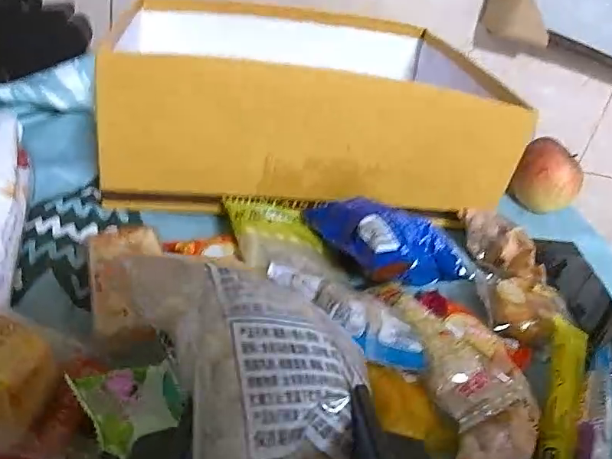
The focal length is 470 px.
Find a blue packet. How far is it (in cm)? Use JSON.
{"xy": [394, 244], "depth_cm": 28.2}
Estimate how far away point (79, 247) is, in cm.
30.6
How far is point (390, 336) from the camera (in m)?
0.232
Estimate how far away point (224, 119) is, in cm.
29.1
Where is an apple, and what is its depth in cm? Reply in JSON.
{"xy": [548, 178], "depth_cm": 40.1}
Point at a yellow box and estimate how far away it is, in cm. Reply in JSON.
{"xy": [216, 98], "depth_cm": 27.9}
